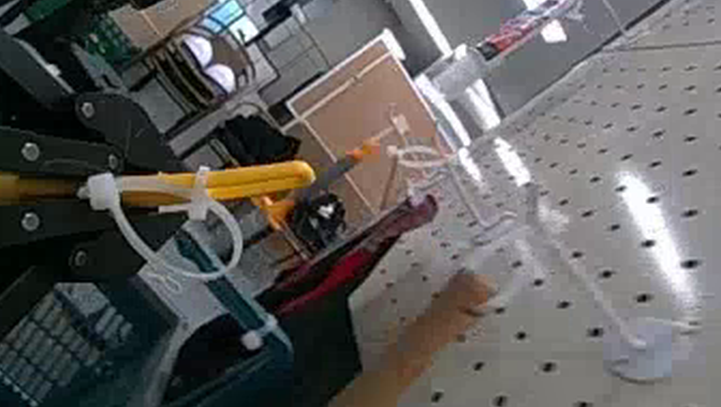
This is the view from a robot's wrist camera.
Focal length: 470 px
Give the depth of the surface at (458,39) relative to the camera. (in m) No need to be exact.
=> 4.41 m.
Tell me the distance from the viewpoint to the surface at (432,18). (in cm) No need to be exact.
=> 457 cm.
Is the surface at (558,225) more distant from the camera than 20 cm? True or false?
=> True.
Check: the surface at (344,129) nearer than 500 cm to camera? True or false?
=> True.
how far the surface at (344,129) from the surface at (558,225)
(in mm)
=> 3181 mm.
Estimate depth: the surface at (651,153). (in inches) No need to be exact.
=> 13 in.
